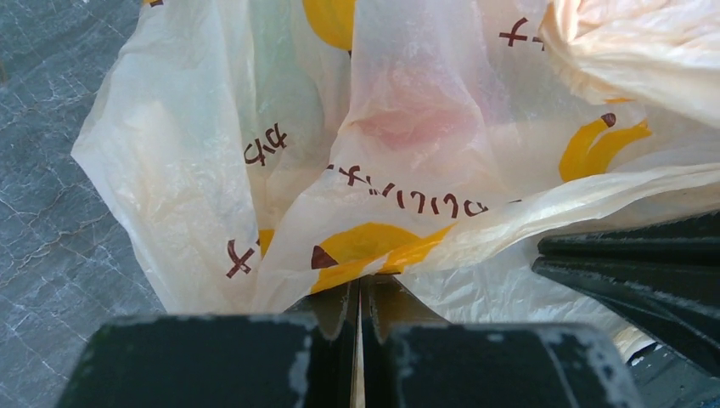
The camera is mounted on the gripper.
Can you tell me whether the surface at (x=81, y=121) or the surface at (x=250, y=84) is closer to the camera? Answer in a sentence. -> Weighing the surface at (x=81, y=121) against the surface at (x=250, y=84) for camera distance, the nearer is the surface at (x=250, y=84).
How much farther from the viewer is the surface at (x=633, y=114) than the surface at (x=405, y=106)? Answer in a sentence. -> From the camera, the surface at (x=633, y=114) is more distant than the surface at (x=405, y=106) by 3.4 centimeters.
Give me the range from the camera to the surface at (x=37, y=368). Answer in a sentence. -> From the lens, the surface at (x=37, y=368) is about 17.5 centimeters away.
